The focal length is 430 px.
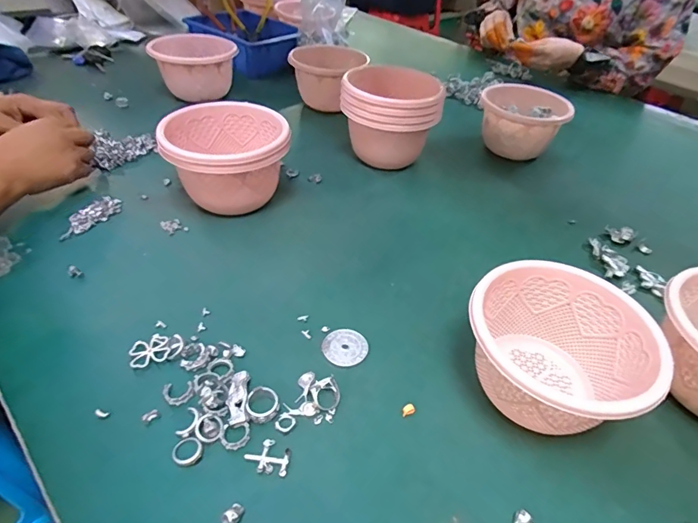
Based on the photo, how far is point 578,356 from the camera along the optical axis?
39.7 cm

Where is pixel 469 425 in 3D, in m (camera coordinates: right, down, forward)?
(0.103, 0.139, 0.357)

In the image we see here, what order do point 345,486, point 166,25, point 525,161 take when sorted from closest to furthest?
point 345,486
point 525,161
point 166,25

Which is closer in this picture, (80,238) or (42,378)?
(42,378)

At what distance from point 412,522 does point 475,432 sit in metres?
0.091

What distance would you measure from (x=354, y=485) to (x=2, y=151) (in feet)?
1.718

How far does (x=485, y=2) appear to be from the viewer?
115.1cm

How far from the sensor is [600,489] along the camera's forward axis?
316 millimetres

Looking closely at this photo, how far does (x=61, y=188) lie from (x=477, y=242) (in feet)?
1.730

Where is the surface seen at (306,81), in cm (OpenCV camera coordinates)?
(-7.4, -32.3, 77.2)

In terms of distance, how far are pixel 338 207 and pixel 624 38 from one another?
34.19 inches

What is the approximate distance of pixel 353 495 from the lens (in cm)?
31.2

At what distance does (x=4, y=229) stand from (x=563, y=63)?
1031 millimetres

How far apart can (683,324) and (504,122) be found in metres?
0.432

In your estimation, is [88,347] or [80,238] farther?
[80,238]

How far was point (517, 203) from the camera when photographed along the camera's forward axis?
24.25 inches

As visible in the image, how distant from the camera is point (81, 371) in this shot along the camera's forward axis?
0.377 m

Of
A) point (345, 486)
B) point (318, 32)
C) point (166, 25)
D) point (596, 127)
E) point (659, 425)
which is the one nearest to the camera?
point (345, 486)

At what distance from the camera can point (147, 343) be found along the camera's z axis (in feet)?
1.324

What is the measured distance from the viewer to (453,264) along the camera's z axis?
20.22 inches

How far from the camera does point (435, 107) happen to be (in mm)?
616

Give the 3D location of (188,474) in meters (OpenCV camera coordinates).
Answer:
(-0.116, 0.156, 0.321)

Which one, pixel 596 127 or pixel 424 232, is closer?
pixel 424 232
